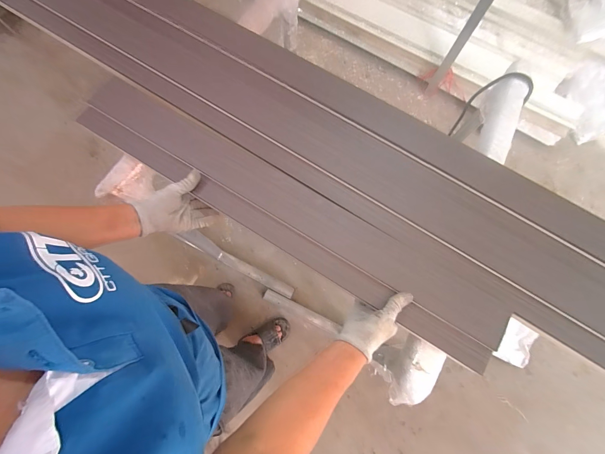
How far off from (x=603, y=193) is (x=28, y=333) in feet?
6.528

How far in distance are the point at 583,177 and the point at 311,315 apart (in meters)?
1.489

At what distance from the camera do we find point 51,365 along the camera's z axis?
0.159m

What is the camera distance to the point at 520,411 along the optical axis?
1.108 m

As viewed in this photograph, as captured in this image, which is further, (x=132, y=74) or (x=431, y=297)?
(x=132, y=74)

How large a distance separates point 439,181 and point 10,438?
601 millimetres

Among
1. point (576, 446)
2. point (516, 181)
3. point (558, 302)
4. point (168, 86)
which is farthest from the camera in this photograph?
point (576, 446)

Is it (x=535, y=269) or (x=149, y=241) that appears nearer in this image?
(x=535, y=269)

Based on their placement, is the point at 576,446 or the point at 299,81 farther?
the point at 576,446

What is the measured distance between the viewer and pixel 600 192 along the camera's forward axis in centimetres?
131.8

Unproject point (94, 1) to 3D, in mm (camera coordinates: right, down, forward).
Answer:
(-486, -525, 636)

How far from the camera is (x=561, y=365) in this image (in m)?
1.145

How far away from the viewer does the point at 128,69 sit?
0.599m

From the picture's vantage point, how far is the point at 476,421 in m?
1.103

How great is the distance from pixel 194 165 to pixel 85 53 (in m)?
0.404

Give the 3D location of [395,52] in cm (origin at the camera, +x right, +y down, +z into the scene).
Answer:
(50.9, -95.4, 149.2)

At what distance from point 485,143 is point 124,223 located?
73.7 centimetres

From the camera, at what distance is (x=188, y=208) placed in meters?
0.545

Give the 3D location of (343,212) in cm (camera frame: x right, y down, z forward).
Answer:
(7.7, -2.8, 51.5)

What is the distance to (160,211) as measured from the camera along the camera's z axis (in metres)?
0.477

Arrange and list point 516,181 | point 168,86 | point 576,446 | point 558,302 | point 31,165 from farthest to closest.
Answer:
1. point 31,165
2. point 576,446
3. point 168,86
4. point 516,181
5. point 558,302

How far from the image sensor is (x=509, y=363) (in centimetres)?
116.0

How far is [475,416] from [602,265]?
3.187 ft
